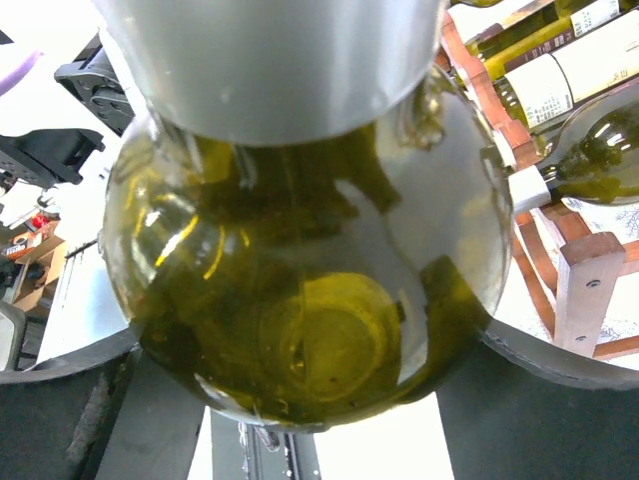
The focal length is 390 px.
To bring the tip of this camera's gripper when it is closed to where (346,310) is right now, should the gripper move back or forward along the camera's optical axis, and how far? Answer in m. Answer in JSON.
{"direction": "back", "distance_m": 0.072}

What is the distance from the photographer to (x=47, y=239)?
2.318 m

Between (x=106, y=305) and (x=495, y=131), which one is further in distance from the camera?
(x=106, y=305)

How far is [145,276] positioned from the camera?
0.080 m

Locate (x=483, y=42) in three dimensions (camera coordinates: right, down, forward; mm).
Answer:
(204, -257, 493)

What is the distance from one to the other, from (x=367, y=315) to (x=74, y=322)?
99.4 centimetres

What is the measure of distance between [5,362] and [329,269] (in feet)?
6.777

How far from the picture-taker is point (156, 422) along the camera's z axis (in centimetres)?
3.1

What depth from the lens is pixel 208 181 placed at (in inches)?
2.86

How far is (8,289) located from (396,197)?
297.6 cm

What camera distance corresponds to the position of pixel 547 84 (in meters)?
0.403

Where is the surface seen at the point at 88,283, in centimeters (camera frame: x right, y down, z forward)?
(-56.6, 9.4, 93.4)

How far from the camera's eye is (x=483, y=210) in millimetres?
85

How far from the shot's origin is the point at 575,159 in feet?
0.824

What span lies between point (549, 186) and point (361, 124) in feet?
0.797

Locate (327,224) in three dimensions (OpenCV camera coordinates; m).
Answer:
(0.001, -0.004, 0.073)

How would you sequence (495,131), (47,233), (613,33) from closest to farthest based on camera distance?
1. (495,131)
2. (613,33)
3. (47,233)

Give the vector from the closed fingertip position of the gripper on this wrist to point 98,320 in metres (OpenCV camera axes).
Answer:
(-0.486, 0.145, 0.690)

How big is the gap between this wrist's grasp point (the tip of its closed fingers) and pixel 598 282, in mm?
198

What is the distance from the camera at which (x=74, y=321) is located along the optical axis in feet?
2.878

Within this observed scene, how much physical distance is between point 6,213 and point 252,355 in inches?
64.85

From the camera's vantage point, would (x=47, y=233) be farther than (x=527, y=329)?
Yes

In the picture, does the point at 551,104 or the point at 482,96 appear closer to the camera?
the point at 482,96

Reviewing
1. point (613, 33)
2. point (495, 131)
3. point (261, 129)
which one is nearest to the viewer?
point (261, 129)

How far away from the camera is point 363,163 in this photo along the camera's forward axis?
0.070m

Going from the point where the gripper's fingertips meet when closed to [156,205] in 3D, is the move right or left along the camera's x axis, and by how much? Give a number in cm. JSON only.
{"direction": "left", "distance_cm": 3.2}

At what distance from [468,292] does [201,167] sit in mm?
61
